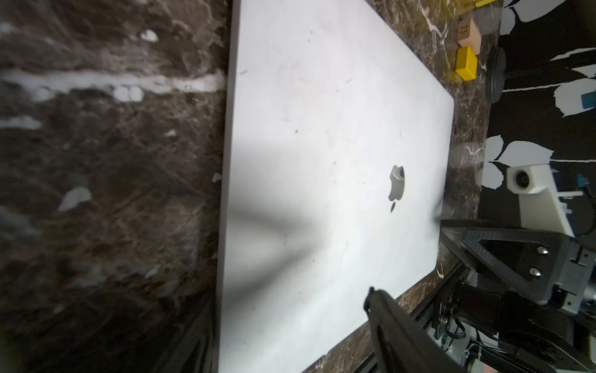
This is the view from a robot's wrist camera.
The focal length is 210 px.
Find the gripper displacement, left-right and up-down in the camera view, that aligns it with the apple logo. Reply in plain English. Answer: 8.9 cm to the right and 1.0 cm up to line up with the apple logo.
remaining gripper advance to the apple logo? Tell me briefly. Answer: 10.0 cm along the approach axis.
